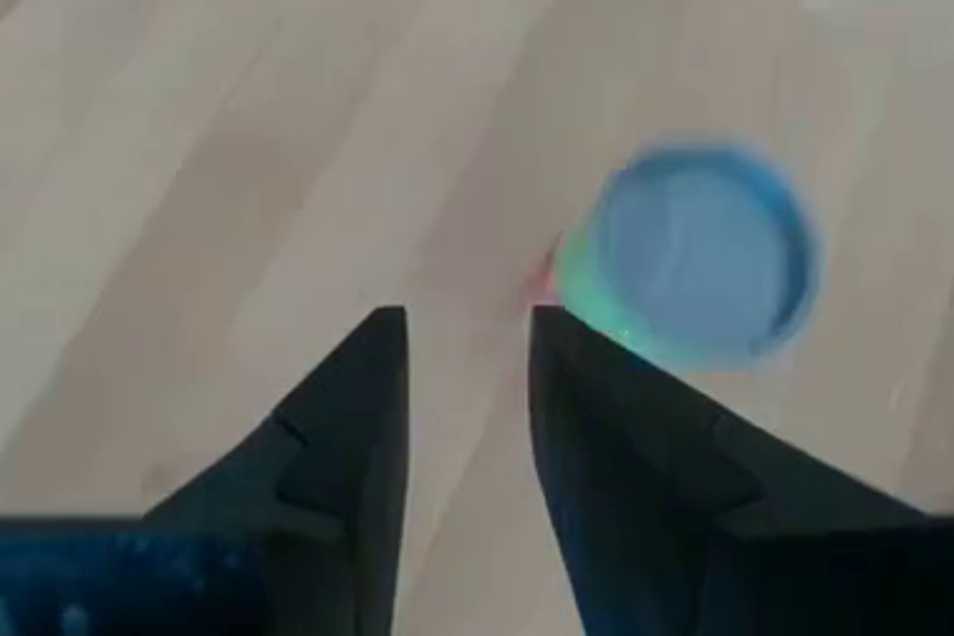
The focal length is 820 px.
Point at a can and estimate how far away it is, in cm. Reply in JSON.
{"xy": [702, 258], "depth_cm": 22.6}
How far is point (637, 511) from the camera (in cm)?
7.1
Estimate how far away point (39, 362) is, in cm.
28.0
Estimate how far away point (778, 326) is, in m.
0.219
